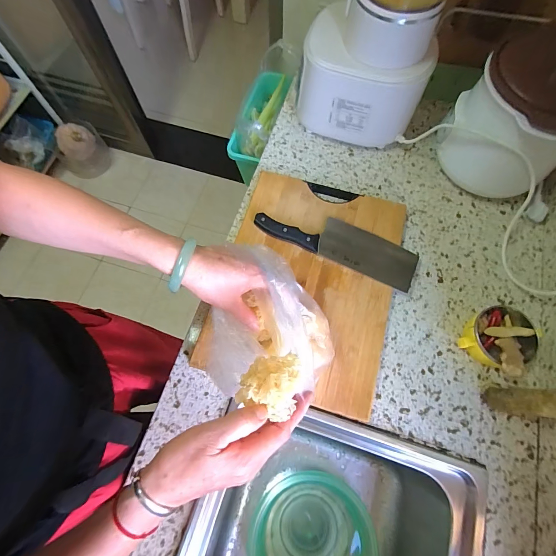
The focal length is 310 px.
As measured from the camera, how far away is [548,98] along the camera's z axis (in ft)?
1.478

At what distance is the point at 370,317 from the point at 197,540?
41.7cm

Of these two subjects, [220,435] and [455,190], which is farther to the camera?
[455,190]

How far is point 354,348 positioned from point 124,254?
0.362 metres

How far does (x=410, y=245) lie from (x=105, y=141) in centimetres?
167.2

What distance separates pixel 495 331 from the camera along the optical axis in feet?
1.629

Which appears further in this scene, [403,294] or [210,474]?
[403,294]

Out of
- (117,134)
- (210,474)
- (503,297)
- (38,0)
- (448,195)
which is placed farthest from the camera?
(117,134)

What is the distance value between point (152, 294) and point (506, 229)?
1313 millimetres

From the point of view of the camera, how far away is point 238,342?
36.7 cm

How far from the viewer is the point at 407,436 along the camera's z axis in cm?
48.2

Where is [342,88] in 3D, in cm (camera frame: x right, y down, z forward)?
(11.5, -33.9, 56.0)

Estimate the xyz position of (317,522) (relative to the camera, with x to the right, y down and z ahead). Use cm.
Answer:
(7.7, 48.2, 61.7)

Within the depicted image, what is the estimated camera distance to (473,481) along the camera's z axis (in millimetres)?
453

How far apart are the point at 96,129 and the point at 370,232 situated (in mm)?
1578

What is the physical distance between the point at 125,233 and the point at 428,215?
1.796ft

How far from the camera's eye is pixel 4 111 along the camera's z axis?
1352mm

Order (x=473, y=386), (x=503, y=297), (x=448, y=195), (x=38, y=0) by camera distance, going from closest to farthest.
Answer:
(x=473, y=386), (x=503, y=297), (x=448, y=195), (x=38, y=0)

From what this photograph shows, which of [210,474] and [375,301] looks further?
[375,301]

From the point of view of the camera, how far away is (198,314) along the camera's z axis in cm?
55.1

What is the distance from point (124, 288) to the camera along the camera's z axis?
4.594 ft

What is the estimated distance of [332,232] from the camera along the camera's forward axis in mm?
570

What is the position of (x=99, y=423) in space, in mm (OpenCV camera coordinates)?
(-214, 175, 375)
